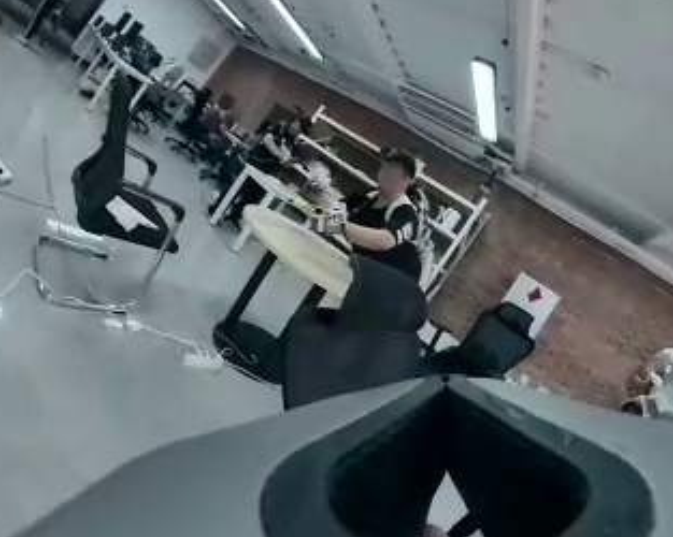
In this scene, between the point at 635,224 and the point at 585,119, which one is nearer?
the point at 585,119

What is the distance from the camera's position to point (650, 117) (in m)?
1.487

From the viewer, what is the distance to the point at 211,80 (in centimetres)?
585.0

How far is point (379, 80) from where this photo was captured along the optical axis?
4.293 m

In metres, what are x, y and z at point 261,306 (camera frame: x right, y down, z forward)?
(-0.613, 0.307, 2.757)

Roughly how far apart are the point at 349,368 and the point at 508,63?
2.906m

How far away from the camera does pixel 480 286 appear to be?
3883mm

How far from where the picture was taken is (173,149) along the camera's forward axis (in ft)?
17.009

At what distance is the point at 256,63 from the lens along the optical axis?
5.637 meters

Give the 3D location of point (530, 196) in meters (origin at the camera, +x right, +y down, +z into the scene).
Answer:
(2.495, -0.919, 3.646)

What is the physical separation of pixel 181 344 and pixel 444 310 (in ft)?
10.385

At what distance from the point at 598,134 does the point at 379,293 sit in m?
2.876

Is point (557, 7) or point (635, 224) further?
point (635, 224)

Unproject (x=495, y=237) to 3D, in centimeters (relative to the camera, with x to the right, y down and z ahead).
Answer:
(205.4, -38.0, 387.3)

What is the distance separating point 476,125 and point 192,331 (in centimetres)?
365.0

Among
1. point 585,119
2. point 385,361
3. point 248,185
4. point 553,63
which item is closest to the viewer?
point 385,361

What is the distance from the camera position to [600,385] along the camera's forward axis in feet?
10.293

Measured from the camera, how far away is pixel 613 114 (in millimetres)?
1775

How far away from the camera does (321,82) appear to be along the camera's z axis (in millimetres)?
5127

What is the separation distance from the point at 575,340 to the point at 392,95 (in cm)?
437.7

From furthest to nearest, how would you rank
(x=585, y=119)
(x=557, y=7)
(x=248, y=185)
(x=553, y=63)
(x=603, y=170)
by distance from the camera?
(x=248, y=185)
(x=603, y=170)
(x=585, y=119)
(x=553, y=63)
(x=557, y=7)

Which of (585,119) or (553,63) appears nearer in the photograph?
(553,63)

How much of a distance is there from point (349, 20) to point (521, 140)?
261.2 centimetres
